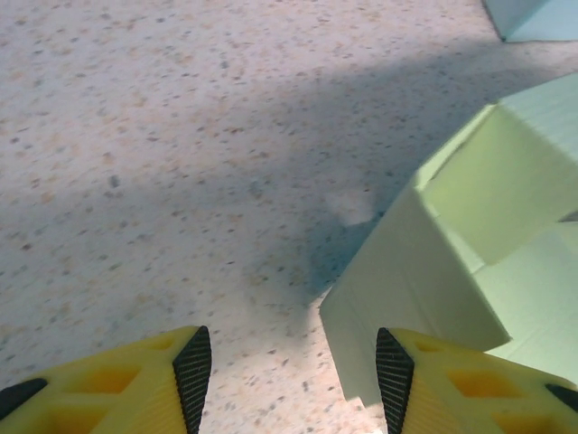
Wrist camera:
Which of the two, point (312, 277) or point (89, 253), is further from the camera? point (312, 277)
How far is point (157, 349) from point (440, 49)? 26.7 centimeters
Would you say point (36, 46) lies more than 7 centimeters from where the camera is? yes
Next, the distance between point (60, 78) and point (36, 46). 1.8 centimeters
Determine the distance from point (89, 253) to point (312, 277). 9.9 centimeters
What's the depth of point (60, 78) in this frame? 15.7 centimeters
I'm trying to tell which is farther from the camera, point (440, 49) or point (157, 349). point (440, 49)
